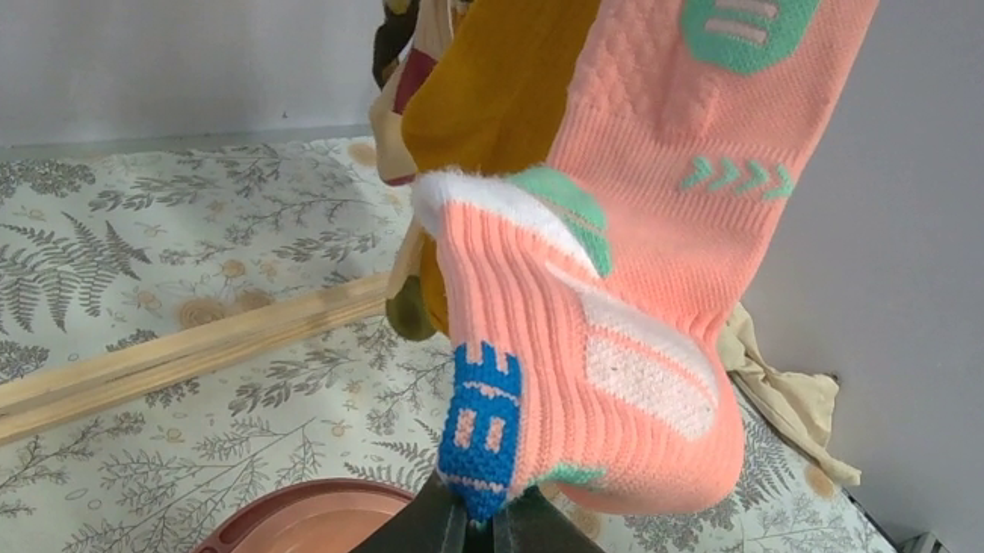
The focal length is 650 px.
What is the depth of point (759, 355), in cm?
74.5
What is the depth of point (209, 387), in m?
0.44
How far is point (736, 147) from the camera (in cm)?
17.5
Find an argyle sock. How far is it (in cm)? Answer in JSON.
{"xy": [697, 82], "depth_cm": 17.6}
